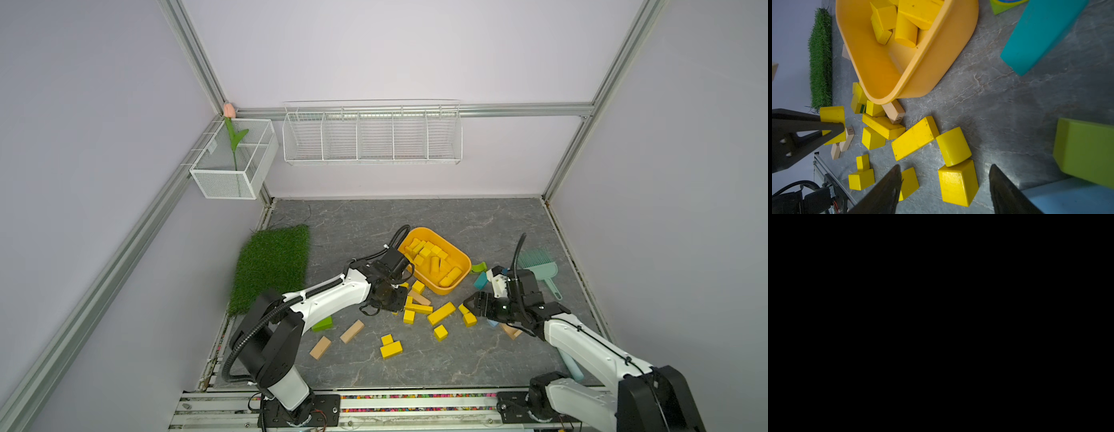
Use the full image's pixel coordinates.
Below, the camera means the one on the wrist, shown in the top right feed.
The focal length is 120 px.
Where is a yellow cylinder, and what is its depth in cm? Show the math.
Location: (953, 146)
Endpoints: (941, 152), (966, 142)
Size in the image = √((966 − 941)² + (152 − 142)²) = 27 px
Real size ≈ 2.9 cm
Depth = focal length × real size ÷ size in the image = 120 × 2.9 ÷ 27 = 12.9 cm
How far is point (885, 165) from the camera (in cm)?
23.6
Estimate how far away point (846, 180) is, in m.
0.35
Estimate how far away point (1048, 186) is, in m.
0.10
